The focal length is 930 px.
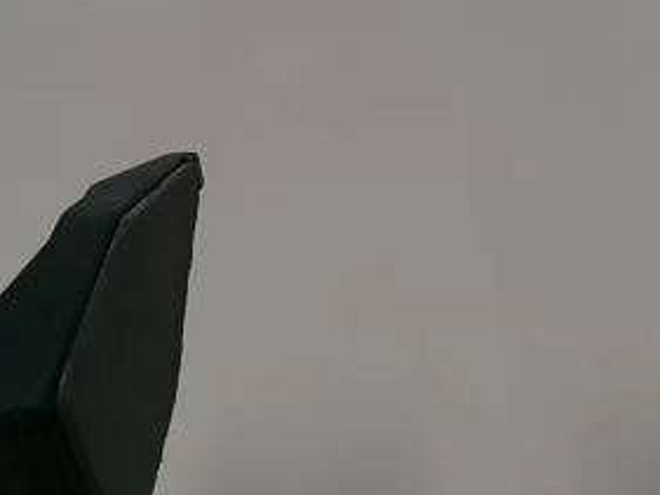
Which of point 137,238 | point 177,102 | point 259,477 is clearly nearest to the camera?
point 137,238

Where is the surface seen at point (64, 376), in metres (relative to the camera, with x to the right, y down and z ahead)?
(-0.023, 0.011, 0.083)

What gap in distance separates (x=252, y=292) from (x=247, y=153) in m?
0.063

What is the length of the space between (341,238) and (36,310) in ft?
0.558

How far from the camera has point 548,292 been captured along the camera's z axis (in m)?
0.230

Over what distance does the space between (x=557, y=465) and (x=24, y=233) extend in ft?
0.550

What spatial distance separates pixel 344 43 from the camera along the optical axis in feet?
1.110

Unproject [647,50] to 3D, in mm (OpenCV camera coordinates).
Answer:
(108, -67, 304)

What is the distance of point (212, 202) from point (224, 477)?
0.315 ft

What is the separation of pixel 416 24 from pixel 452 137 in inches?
2.98

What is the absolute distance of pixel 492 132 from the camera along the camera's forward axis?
0.283 meters

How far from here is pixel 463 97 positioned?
0.300 metres

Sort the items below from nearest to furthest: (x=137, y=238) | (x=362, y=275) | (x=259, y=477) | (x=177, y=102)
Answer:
(x=137, y=238) → (x=259, y=477) → (x=362, y=275) → (x=177, y=102)

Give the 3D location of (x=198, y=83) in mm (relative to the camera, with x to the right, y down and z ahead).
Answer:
(-47, -59, 331)

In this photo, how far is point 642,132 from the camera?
0.272 m

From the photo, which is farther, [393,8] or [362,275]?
[393,8]

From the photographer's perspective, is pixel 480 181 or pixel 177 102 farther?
pixel 177 102

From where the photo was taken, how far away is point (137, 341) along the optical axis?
0.103m

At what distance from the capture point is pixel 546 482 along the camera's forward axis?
0.628 feet

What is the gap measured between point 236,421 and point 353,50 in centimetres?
16.3

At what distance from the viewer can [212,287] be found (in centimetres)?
25.1

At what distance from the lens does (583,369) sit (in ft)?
0.692

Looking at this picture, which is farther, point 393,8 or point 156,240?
point 393,8
